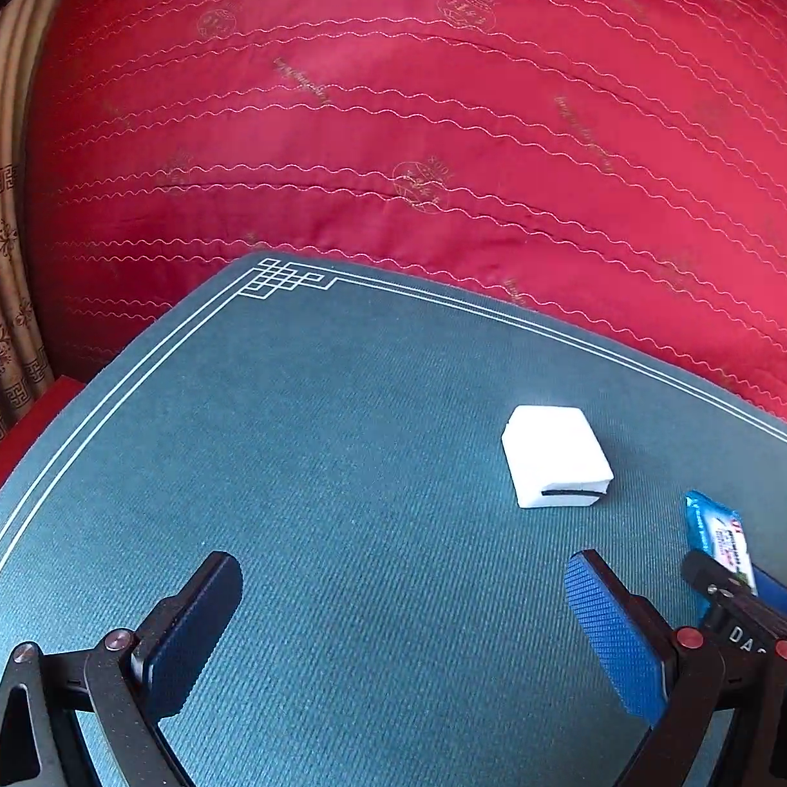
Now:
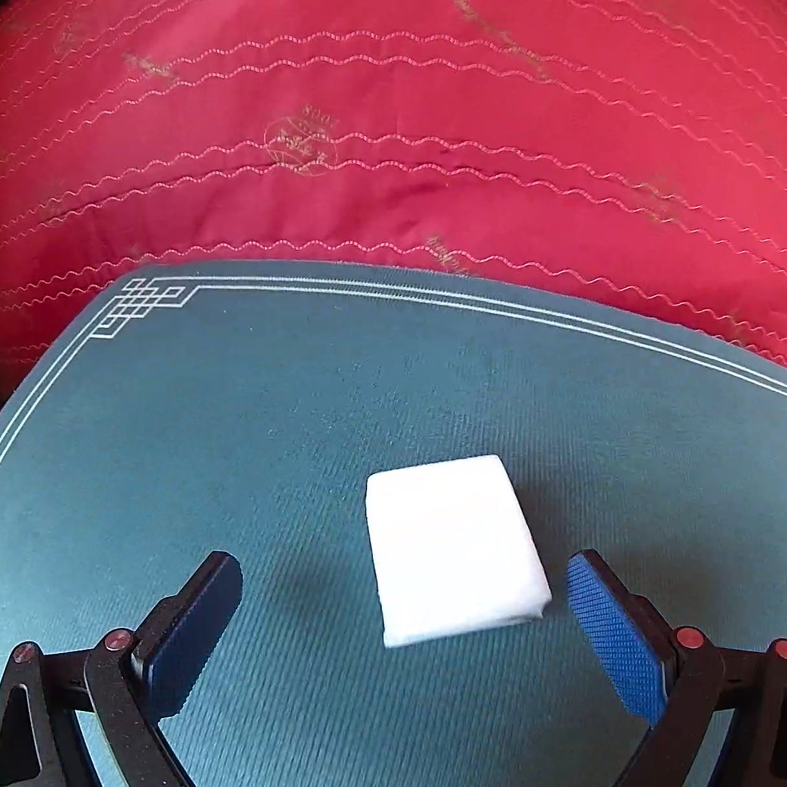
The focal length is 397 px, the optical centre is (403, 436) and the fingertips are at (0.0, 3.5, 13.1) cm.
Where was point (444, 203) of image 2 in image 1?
[520, 255]
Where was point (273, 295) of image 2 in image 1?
[393, 297]
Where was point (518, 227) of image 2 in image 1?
[572, 282]
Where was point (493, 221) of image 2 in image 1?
[554, 276]
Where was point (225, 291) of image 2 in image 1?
[356, 286]
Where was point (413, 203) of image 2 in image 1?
[498, 251]
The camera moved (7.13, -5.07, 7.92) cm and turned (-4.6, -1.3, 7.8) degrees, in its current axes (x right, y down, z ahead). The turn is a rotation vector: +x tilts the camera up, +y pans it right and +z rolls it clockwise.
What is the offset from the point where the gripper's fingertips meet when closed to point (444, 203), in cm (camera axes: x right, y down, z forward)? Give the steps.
Same point in image 1: (520, 255)
Lens distortion: too large to triangulate
Depth by eye ≈ 27.6 cm
Right of the camera ≈ 3.3 cm
Down from the camera ≈ -18.7 cm
Offset = (right, down, depth) - fingertips = (3.3, -18.7, 27.6) - (0.0, 3.5, 13.1) = (3.3, -22.2, 14.5) cm
Would closing now pinch that exact spot? no
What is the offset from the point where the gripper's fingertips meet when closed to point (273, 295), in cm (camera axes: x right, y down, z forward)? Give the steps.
Same point in image 1: (393, 297)
Lens distortion: too large to triangulate
Depth by eye ≈ 21.9 cm
Right of the camera ≈ -7.8 cm
Down from the camera ≈ -8.5 cm
Offset = (right, down, depth) - fingertips = (-7.8, -8.5, 21.9) - (0.0, 3.5, 13.1) = (-7.8, -12.0, 8.8) cm
Would closing now pinch that exact spot? no
